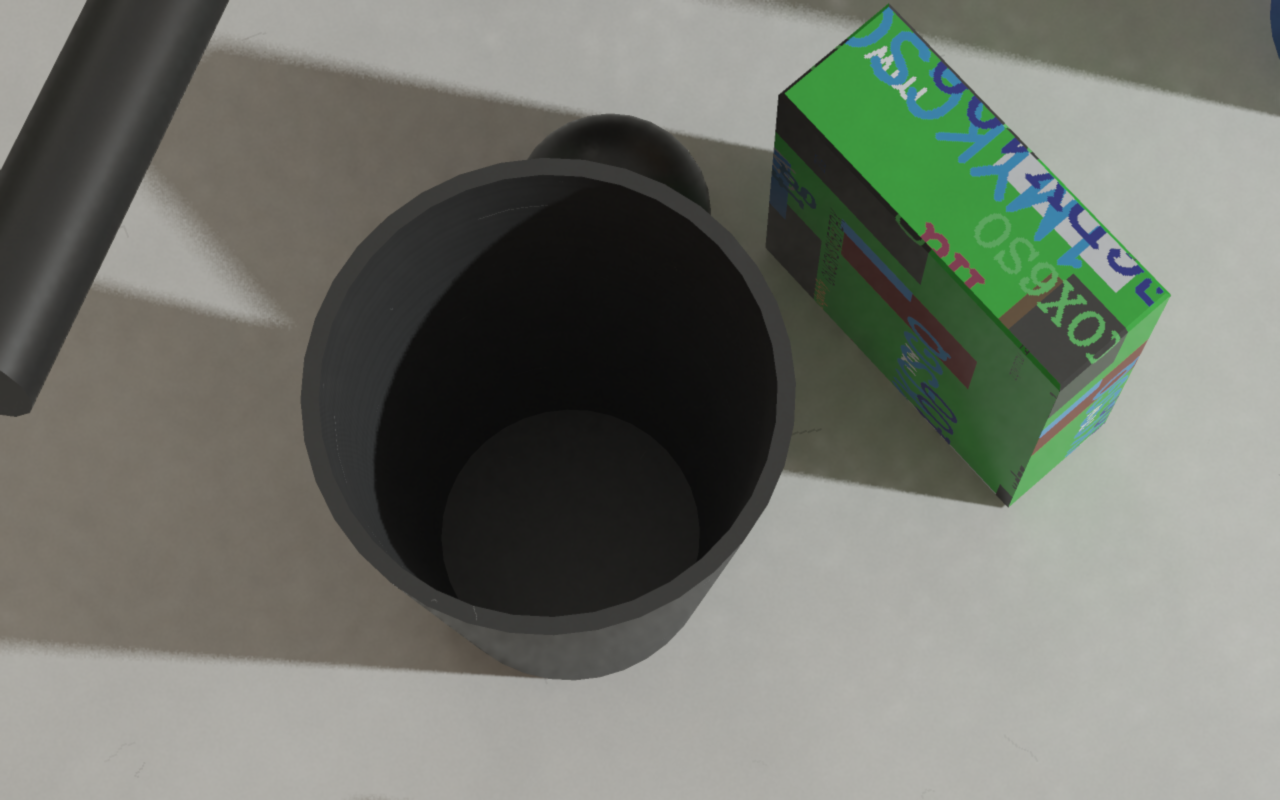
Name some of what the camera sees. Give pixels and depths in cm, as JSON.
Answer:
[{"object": "cup", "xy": [550, 409], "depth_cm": 60.5}]

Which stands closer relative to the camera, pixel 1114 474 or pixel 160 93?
pixel 160 93

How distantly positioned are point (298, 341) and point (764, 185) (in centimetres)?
10.0

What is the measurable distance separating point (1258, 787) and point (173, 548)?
0.716ft

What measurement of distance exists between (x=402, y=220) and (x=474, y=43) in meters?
0.133

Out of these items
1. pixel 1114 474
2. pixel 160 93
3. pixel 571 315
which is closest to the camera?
pixel 160 93

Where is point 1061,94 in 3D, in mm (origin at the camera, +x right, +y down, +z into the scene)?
(87, -63, 627)

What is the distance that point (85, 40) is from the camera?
0.512 m

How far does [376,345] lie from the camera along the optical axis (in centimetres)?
52.8

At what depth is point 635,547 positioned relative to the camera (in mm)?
599

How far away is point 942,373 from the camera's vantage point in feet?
1.883

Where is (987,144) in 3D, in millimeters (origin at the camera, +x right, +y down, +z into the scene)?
(61, -45, 532)

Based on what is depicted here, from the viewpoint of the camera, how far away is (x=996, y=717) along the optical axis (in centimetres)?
59.3

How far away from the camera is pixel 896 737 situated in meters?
0.592

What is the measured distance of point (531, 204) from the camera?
519mm

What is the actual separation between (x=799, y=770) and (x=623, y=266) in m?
0.115

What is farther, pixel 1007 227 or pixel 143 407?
pixel 143 407

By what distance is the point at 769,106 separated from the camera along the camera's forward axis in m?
0.627
